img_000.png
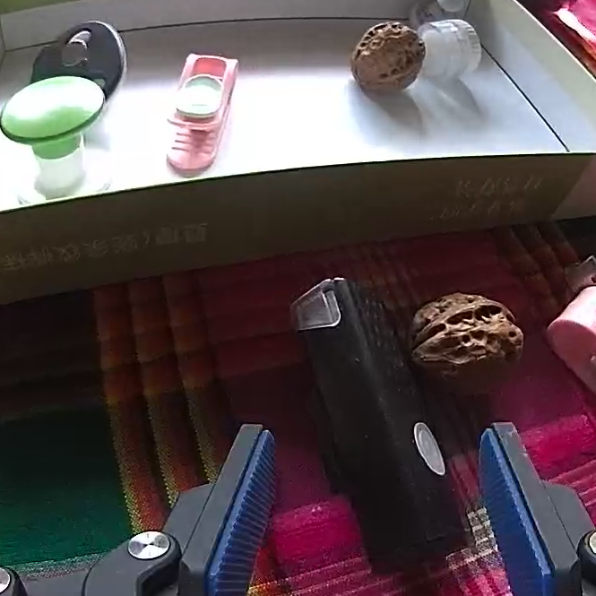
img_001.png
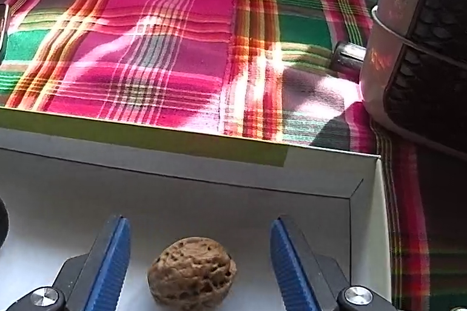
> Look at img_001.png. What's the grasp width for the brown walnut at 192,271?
2.9 centimetres
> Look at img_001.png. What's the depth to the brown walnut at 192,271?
12.1 centimetres.
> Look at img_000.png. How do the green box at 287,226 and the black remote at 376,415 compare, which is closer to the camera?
I'd say the black remote.
